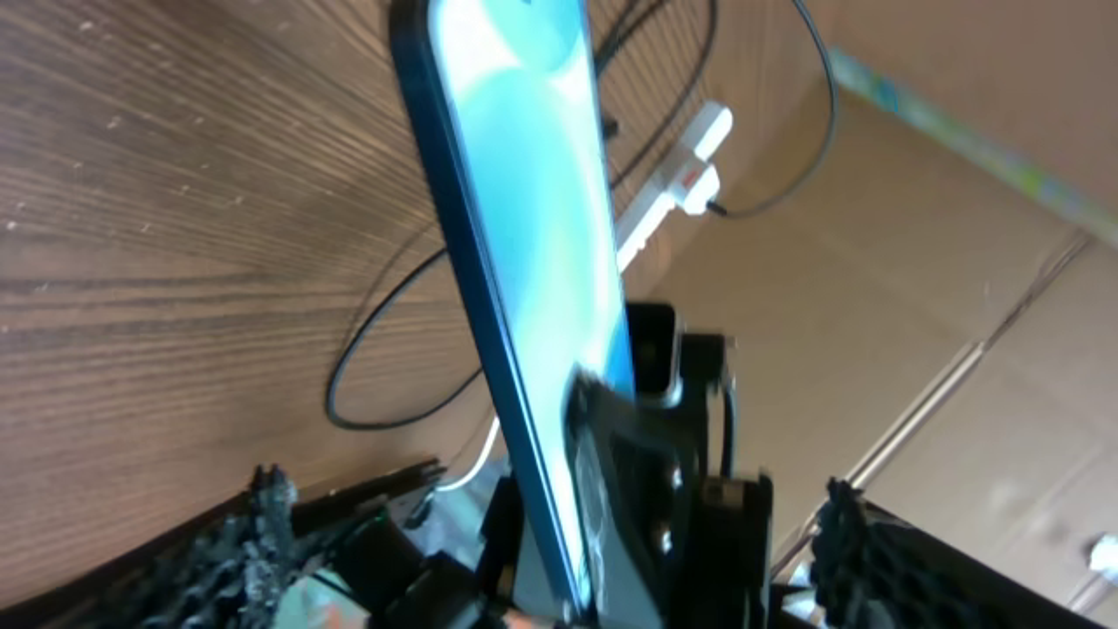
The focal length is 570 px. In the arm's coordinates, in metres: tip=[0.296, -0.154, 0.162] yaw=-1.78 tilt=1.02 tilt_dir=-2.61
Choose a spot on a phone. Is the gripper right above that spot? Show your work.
Phone: at (491, 55)
Going straight down, the gripper lands at: (45, 23)
Error right in the picture ≈ 0.044 m
Error up in the picture ≈ 0.034 m (measured in the arm's xy plane; from this camera angle, the point appears below the landing spot)
Picture right, in the arm's axes = (cos(yaw), sin(yaw)) = (cos(-1.78), sin(-1.78)) = (-0.208, -0.978)
Picture up, in the arm's axes = (-sin(yaw), cos(yaw)) = (0.978, -0.208)
Move = error right × picture right + error up × picture up = 0.044 × (-0.208, -0.978) + 0.034 × (0.978, -0.208) = (0.024, -0.050) m
Goal = tip + move = (0.296, -0.154) + (0.024, -0.050) = (0.320, -0.204) m
Length of the move = √(0.024² + (-0.050)²) = 0.055 m
Lined up (within 0.02 m)? 0.055 ≥ 0.02, so no
